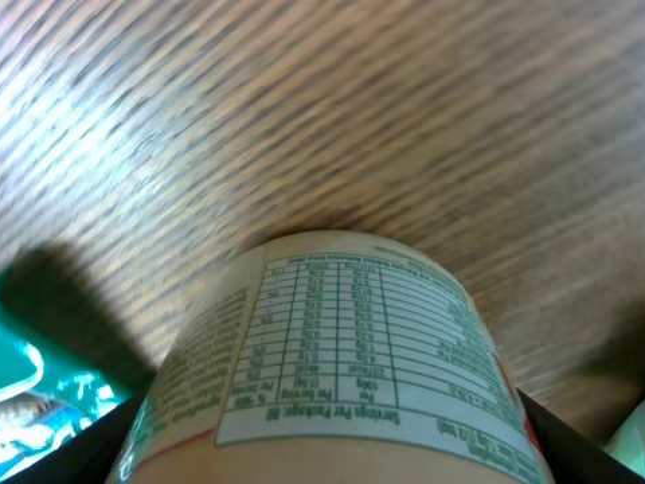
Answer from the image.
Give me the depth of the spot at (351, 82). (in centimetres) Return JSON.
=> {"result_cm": 7.8}
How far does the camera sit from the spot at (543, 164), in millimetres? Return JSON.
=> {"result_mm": 83}
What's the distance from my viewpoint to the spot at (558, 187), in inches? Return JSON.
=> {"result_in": 3.3}
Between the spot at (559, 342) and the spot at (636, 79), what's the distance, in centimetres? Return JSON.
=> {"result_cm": 6.0}
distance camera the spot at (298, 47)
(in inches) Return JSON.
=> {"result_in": 3.0}
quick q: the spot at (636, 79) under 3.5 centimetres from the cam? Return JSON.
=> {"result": false}
